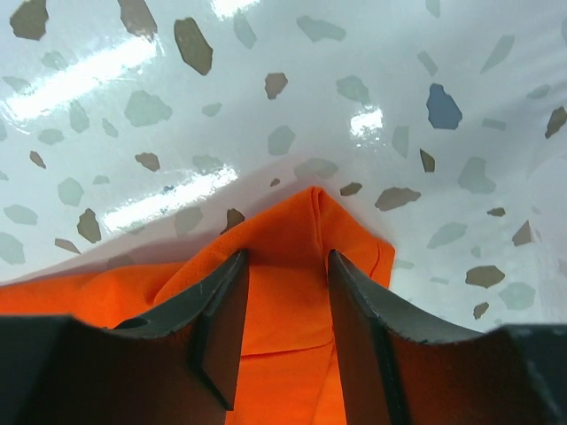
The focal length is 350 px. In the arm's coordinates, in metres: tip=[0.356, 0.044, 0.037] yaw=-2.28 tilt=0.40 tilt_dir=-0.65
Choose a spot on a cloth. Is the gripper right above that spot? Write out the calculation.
Cloth: at (288, 376)
Spot straight below the gripper: (288, 239)
Error right in the picture ≈ -0.001 m
Error up in the picture ≈ -0.103 m
Picture right, in the arm's axes = (cos(yaw), sin(yaw)) = (cos(-2.28), sin(-2.28)) = (-0.651, -0.759)
Picture up, in the arm's axes = (-sin(yaw), cos(yaw)) = (0.759, -0.651)
Move = error right × picture right + error up × picture up = -0.001 × (-0.651, -0.759) + (-0.103) × (0.759, -0.651) = (-0.078, 0.068) m
Target = tip + move = (0.356, 0.044) + (-0.078, 0.068) = (0.278, 0.112) m
Distance to move = √((-0.078)² + 0.068²) = 0.103 m
Lined up (within 0.02 m)? 0.103 ≥ 0.02, so no
